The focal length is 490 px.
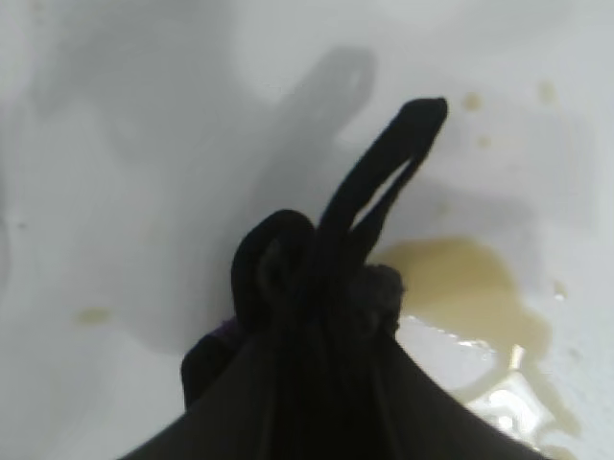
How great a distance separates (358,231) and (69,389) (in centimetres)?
9.6

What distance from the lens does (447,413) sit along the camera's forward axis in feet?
0.24

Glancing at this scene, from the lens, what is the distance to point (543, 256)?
135 millimetres

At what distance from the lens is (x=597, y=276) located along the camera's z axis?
13.5cm

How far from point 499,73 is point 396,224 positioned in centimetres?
4.9

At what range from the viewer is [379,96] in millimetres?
134

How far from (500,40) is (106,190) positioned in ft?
0.38

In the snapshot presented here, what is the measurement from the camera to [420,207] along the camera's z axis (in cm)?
13.6

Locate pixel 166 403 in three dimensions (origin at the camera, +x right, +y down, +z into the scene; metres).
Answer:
(-0.042, 0.054, 0.144)

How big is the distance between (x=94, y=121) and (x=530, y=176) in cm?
12.1

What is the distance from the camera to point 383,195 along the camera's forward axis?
0.14m

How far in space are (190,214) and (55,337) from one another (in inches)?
2.14

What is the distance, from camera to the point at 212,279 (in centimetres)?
14.0

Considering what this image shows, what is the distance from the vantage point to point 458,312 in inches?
5.38

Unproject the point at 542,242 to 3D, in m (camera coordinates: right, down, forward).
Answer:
(0.063, 0.007, 0.135)

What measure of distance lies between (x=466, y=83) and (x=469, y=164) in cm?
2.2

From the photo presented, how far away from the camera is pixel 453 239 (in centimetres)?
13.6

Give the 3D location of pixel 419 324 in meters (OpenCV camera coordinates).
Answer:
(0.031, 0.030, 0.137)
